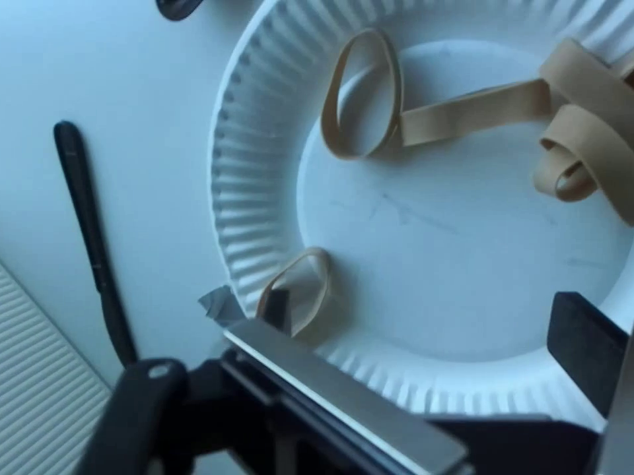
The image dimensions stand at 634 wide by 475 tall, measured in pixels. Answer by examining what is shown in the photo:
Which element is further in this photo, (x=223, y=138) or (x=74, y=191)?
(x=74, y=191)

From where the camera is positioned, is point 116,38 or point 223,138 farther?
point 116,38

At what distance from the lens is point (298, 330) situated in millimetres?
244

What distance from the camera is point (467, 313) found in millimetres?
217

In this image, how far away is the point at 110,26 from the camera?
25.3cm

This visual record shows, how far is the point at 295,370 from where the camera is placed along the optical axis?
9.9cm

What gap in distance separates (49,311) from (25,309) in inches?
0.62

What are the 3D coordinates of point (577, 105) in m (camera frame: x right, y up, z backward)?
(0.085, 0.043, -0.155)

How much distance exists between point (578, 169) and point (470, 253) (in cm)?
6.0

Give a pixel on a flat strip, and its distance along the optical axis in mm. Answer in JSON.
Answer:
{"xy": [474, 109], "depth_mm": 180}

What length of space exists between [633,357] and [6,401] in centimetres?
36.5

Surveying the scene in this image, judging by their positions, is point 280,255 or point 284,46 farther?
point 280,255

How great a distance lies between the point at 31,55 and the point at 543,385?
325mm

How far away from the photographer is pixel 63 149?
11.65 inches

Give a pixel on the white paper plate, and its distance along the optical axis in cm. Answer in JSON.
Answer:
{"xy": [421, 277], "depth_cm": 22.2}

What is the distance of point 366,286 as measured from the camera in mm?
237

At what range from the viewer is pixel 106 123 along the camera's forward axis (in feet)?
0.92

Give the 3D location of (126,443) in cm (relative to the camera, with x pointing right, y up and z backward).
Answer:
(-3.2, -3.4, -8.1)

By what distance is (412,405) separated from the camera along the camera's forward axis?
0.790ft
